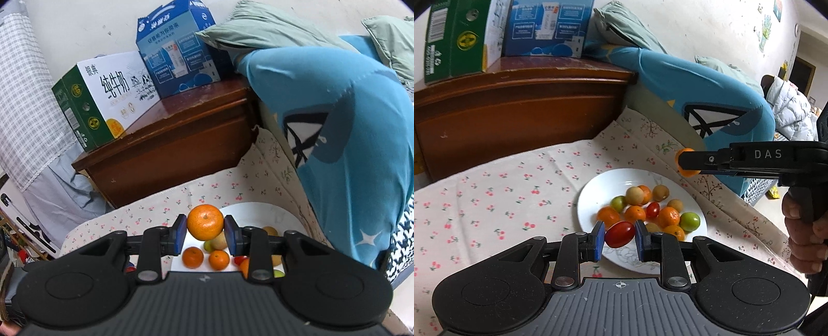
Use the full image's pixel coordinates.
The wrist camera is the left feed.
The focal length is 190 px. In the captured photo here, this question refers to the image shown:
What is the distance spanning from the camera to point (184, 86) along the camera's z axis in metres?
0.549

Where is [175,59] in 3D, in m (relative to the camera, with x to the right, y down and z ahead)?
(-0.086, -0.339, 0.495)

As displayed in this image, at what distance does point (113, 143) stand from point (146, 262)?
1.256 feet

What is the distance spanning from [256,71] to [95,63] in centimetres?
35.2

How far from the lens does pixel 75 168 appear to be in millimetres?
439

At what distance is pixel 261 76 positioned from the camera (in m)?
0.229

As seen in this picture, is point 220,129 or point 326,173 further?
point 220,129

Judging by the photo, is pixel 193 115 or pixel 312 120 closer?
pixel 312 120

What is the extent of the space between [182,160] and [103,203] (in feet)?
1.576

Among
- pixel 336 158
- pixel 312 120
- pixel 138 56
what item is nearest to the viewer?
pixel 336 158

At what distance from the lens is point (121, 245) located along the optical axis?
0.077 meters

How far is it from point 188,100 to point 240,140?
0.486 ft

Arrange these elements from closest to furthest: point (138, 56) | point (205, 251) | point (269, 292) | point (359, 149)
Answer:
point (269, 292) → point (359, 149) → point (205, 251) → point (138, 56)

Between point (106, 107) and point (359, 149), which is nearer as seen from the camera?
point (359, 149)

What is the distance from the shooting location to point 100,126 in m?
0.369

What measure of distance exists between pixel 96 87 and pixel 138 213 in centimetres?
30.1

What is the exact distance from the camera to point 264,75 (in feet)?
0.707

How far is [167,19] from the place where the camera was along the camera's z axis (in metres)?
0.416

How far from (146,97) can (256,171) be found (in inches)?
15.89

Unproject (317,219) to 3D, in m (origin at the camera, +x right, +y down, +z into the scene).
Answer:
(0.115, 0.047, 0.169)

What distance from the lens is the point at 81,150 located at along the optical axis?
0.684 m

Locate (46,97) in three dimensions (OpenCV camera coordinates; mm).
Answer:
(-617, -299, 520)

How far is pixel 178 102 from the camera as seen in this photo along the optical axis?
0.433m
